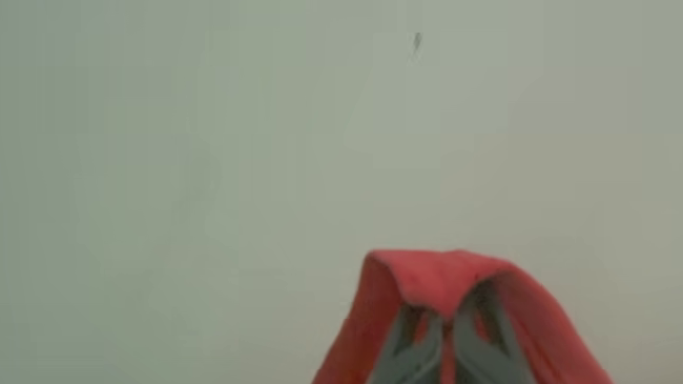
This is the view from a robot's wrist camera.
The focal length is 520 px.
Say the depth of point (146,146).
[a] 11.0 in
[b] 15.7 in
a

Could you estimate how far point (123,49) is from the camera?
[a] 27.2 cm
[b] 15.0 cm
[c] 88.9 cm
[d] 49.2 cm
a

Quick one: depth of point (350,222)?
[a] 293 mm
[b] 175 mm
a

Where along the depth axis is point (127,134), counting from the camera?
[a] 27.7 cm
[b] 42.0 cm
a

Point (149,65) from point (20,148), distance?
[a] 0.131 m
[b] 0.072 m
b

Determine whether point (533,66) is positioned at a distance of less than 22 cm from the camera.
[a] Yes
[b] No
b

